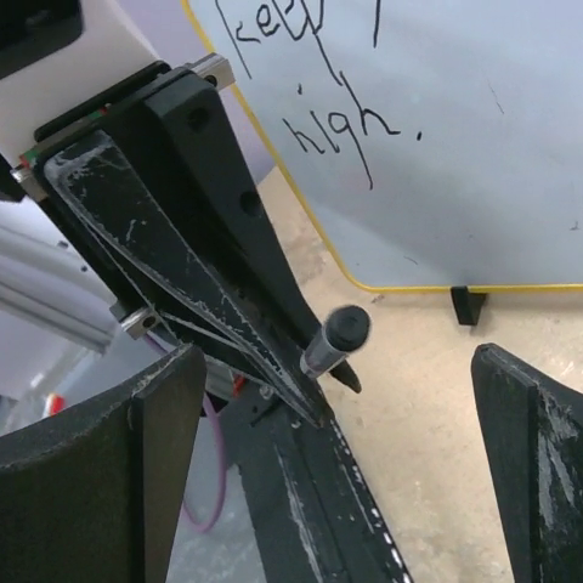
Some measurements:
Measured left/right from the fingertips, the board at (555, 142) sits 12 centimeters right.
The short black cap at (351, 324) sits 3 centimeters from the gripper's fingertips.
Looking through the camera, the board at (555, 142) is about 28 centimeters away.
